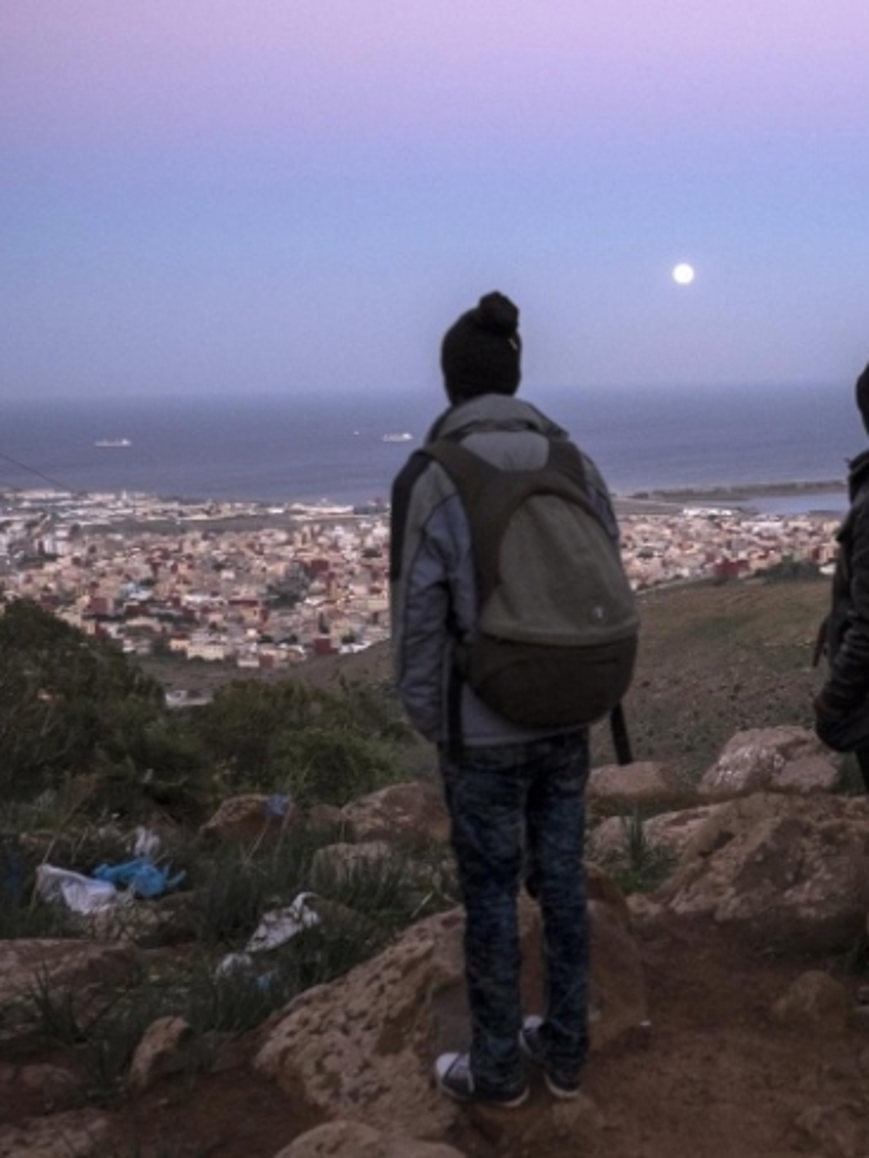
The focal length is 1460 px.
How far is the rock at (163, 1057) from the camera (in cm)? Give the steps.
Edges: (168, 1015), (147, 1088)
Physical span ~ 21.6 cm
Apparent span = sqrt((168 - 147)**2 + (1088 - 1015)**2) = 76 px
Distance = focal length * physical span / apparent span = 1460 * 21.6 / 76 = 414.9 cm
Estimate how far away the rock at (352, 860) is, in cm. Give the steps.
Edges: (310, 864), (393, 861)
Physical span ~ 33.8 cm
Apparent span = sqrt((393 - 310)**2 + (864 - 861)**2) = 83 px
Distance = focal length * physical span / apparent span = 1460 * 33.8 / 83 = 594.6 cm
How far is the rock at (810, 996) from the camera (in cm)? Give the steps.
Edges: (770, 1008), (851, 1008)
Physical span ~ 24.9 cm
Apparent span = 851 - 770 = 81 px
Distance = focal length * physical span / apparent span = 1460 * 24.9 / 81 = 448.8 cm
